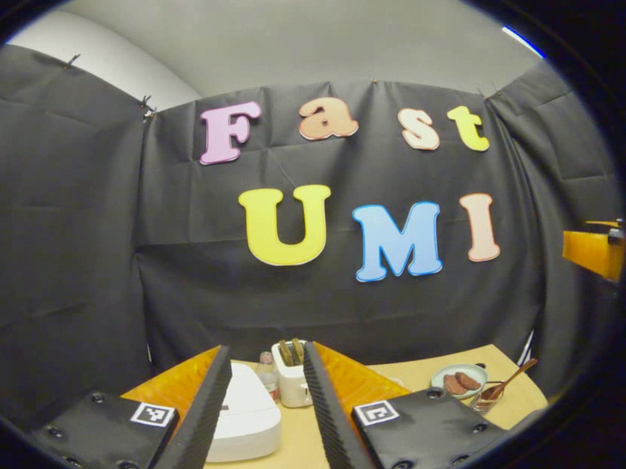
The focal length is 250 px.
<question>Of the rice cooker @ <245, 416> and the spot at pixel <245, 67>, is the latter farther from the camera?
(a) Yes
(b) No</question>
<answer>a</answer>
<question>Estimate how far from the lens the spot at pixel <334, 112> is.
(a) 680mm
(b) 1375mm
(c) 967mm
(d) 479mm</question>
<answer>c</answer>
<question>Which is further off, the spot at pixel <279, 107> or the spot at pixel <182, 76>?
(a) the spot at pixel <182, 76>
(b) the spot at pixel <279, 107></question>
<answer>a</answer>
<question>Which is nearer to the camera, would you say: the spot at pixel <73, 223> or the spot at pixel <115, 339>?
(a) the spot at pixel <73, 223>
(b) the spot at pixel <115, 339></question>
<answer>a</answer>
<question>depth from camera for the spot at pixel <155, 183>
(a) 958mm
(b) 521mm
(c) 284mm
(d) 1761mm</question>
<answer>a</answer>
